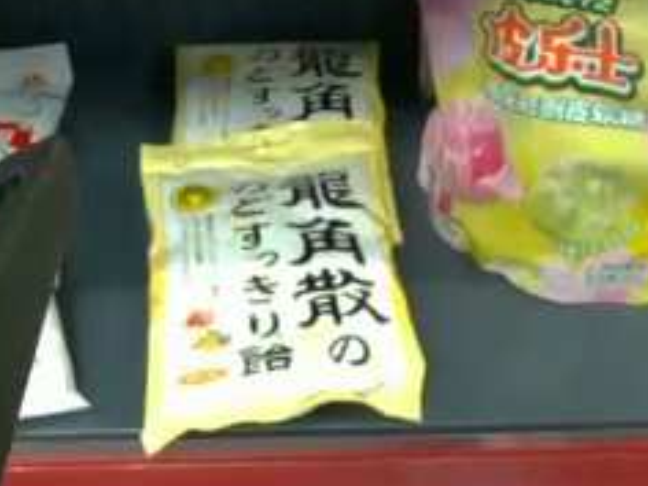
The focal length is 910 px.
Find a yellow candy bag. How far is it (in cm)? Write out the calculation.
Location: (281, 317)
Opposite edges: (153, 296), (390, 266)
Size in the image = sqrt((390 - 153)^2 + (296 - 266)^2) = 239 px
Real size: about 11.2 cm
Distance from the camera = focal length * real size / size in the image = 910 * 11.2 / 239 = 42.6 cm
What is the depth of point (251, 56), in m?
0.552
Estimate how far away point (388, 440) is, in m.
0.393
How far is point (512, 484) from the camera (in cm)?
41.0
